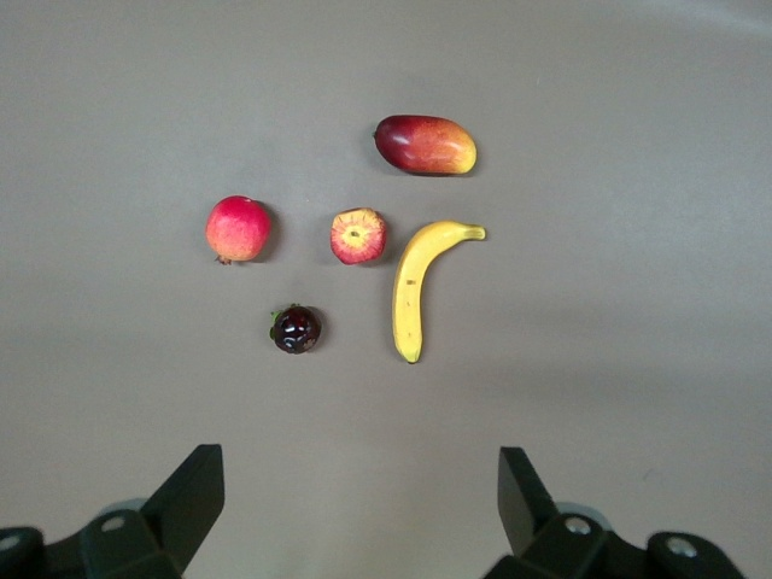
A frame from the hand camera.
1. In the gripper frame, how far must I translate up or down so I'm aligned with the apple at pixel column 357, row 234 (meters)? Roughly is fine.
Up: 0.10 m.
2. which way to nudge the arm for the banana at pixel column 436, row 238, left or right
Right.
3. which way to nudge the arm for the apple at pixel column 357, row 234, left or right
Left.
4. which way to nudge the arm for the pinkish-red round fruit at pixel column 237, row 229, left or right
Left.
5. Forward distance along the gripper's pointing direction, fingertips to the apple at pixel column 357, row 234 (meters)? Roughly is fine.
~0.39 m.
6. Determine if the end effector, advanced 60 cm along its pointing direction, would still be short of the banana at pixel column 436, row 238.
Nope.
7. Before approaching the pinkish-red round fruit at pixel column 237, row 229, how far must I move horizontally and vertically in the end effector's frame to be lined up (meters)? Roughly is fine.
Left: 0.17 m, up: 0.10 m.
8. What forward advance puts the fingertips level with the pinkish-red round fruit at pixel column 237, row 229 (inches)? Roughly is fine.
~15 in.
